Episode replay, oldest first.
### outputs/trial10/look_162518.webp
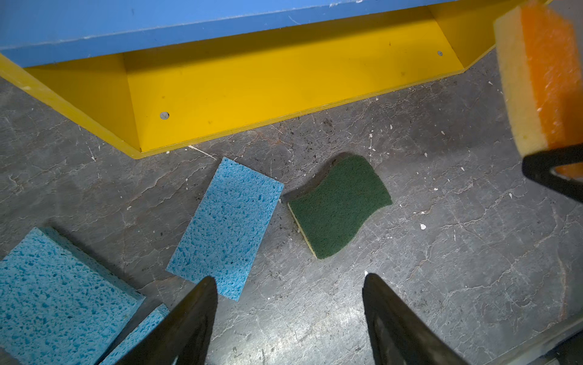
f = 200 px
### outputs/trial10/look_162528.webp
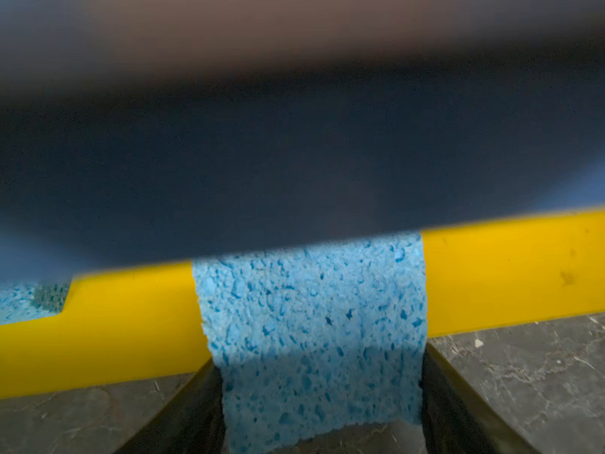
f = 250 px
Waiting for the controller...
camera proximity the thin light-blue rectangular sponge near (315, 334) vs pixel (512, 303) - The thin light-blue rectangular sponge near (315, 334)
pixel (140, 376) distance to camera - 13.1 centimeters
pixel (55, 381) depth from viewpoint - 13.3 centimeters
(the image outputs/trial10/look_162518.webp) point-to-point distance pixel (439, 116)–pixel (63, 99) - 42.4 centimeters
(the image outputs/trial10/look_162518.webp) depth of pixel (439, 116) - 31.6 centimeters
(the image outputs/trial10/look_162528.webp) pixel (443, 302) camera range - 12.5 centimeters
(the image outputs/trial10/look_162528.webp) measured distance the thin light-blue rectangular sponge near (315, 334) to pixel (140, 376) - 10.4 centimeters
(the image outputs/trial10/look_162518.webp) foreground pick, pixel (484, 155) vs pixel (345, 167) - Pixel (345, 167)
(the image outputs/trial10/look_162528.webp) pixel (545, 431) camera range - 10.7 centimeters
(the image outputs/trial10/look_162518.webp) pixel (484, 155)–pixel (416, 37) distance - 20.6 centimeters
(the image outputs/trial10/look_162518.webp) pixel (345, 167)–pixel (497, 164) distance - 25.5 centimeters
